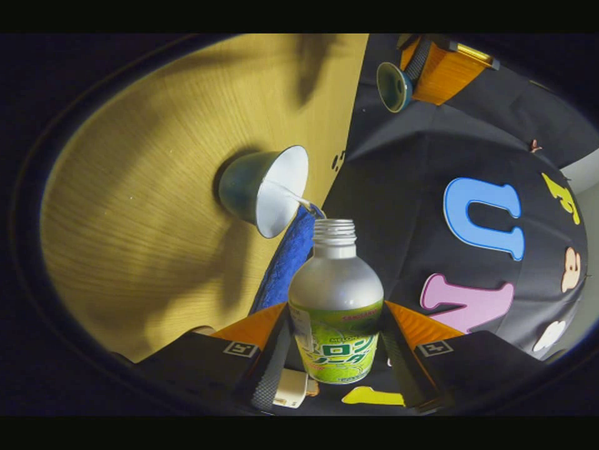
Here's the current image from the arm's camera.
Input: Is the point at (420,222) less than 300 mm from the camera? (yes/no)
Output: no
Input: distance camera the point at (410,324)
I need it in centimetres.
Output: 8.4 cm
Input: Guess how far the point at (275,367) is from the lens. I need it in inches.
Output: 2.7 in
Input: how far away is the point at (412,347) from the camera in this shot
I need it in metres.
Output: 0.060 m
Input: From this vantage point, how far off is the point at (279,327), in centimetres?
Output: 9.9 cm
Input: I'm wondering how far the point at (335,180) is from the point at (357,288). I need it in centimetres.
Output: 53.9 cm
